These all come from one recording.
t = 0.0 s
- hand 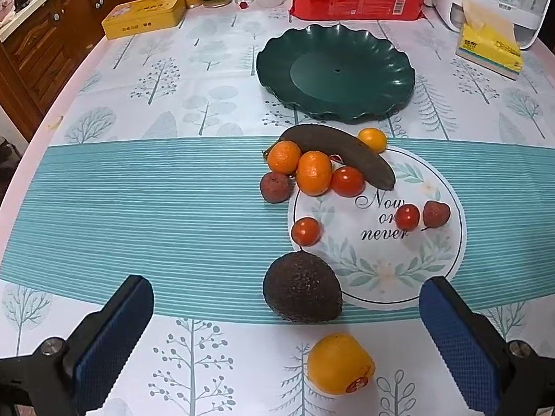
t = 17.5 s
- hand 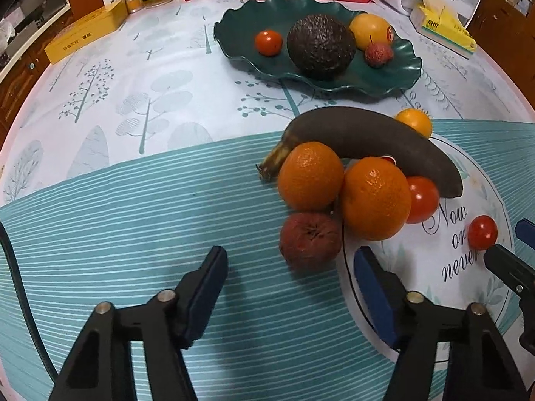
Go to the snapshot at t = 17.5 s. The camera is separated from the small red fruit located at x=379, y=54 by 200 millimeters.
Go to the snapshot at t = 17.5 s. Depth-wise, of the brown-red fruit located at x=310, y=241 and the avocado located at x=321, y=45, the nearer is the brown-red fruit.
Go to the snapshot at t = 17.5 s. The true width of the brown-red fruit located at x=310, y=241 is 31 millimeters.
